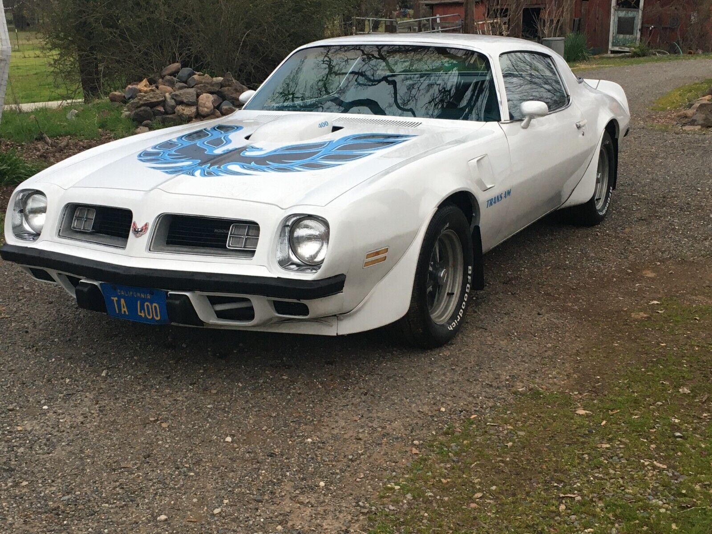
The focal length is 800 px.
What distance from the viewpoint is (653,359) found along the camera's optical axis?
3926mm

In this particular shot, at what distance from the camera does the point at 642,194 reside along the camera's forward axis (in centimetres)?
723

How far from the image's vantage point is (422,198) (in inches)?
147

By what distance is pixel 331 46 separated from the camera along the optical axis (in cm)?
520

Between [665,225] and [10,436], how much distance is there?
4948 millimetres

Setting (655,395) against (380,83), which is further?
(380,83)

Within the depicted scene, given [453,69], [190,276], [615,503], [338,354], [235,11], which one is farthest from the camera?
[235,11]

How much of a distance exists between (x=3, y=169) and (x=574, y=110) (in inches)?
195

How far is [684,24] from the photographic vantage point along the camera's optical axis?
23219mm

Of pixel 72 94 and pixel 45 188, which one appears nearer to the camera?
pixel 45 188

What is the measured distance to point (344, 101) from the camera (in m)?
4.82

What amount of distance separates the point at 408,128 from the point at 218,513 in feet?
8.00

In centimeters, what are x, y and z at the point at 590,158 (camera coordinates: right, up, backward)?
(171, 79, -586)

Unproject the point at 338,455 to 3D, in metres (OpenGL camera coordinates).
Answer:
(-0.07, -0.73, -3.12)

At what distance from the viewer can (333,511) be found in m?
2.76

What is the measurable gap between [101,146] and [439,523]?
3052 millimetres

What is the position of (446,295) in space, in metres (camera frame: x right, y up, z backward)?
(0.47, -0.15, -4.20)

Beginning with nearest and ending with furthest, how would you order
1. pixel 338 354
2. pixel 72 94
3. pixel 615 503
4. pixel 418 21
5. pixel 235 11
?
pixel 615 503 → pixel 338 354 → pixel 235 11 → pixel 72 94 → pixel 418 21

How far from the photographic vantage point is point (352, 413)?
3.45 metres

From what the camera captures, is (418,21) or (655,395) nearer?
(655,395)

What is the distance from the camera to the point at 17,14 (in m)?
14.3

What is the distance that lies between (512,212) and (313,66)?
1595 millimetres

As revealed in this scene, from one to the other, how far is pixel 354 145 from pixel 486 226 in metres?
0.87
